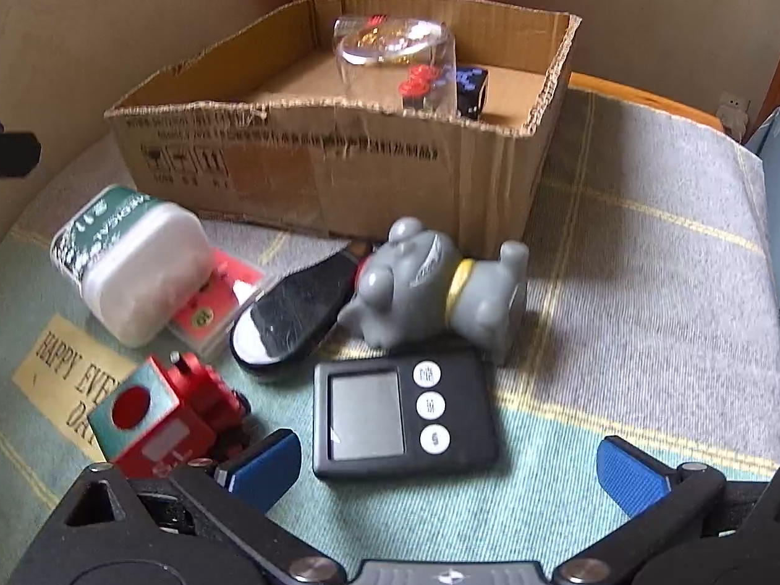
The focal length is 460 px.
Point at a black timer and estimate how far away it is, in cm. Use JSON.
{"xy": [398, 416], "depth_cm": 17.1}
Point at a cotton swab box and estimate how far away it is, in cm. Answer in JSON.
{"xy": [127, 271], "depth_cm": 15.8}
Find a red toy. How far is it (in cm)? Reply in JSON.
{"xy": [164, 419], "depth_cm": 12.5}
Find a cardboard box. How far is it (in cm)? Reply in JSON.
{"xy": [343, 166], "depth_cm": 19.3}
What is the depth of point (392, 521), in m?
0.16
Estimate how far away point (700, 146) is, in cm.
31.9
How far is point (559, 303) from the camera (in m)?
0.22
